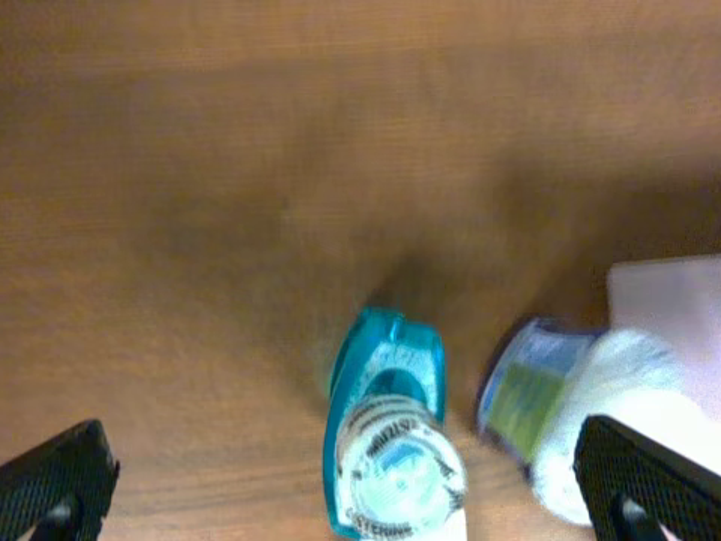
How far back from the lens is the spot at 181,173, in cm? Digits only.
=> 29.7
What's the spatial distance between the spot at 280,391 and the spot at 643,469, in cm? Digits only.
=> 23.9
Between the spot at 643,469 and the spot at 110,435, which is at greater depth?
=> spot at 110,435
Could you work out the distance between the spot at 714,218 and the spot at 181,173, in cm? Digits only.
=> 33.1
